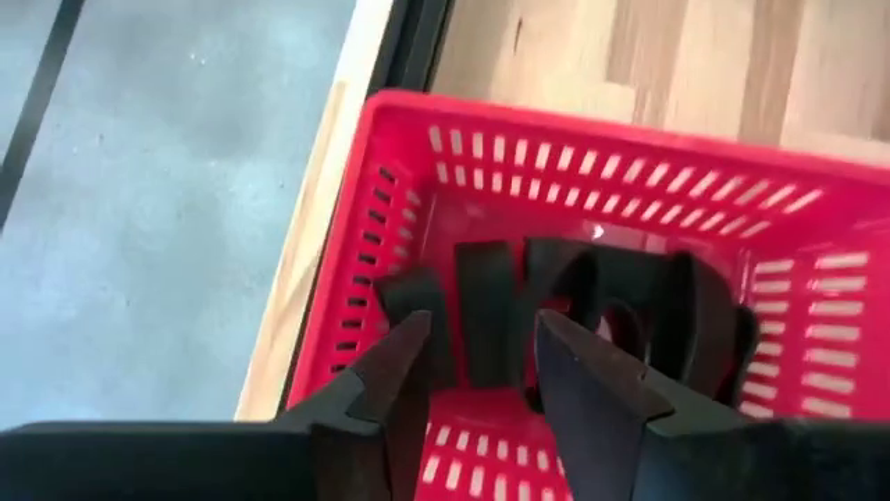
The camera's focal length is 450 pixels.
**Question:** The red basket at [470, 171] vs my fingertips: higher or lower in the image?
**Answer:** higher

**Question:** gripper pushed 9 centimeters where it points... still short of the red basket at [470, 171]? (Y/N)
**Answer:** N

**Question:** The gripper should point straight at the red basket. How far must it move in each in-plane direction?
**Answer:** 0.2 centimeters to the left and 2.9 centimeters up

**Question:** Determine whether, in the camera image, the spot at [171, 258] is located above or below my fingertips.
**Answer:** above

